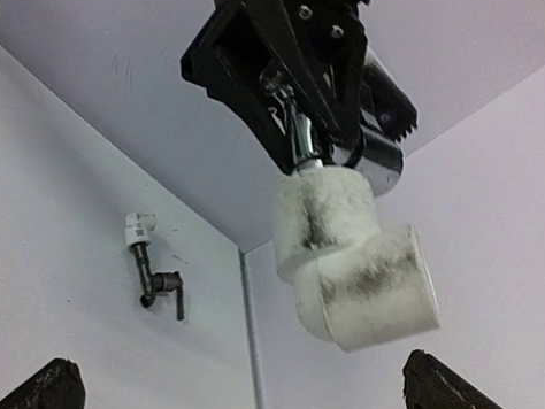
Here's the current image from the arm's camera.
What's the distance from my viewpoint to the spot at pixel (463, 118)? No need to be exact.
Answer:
77 centimeters
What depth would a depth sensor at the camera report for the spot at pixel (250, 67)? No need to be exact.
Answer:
18 centimeters
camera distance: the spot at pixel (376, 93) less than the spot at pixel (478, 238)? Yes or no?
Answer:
yes
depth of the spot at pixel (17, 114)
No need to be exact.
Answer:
48 centimeters
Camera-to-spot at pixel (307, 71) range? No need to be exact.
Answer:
15 centimeters
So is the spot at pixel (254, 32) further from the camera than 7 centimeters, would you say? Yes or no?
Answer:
yes
